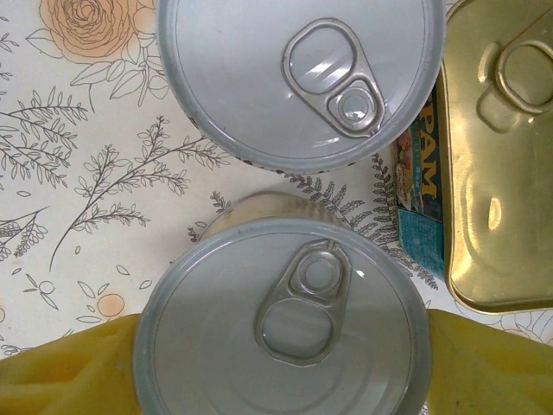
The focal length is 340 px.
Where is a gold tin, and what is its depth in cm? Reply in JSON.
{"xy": [496, 79], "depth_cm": 10.0}
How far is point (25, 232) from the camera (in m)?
0.15
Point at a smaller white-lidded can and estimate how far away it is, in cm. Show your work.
Position in the image: (285, 316)
Edges: (148, 303), (422, 303)
Size in the image = 422 - 148 = 274 px
Actual size ~ 6.9 cm
Distance from the camera = focal length * actual size / size in the image = 340 * 6.9 / 274 = 8.6 cm
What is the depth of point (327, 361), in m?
0.09
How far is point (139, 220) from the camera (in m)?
0.15
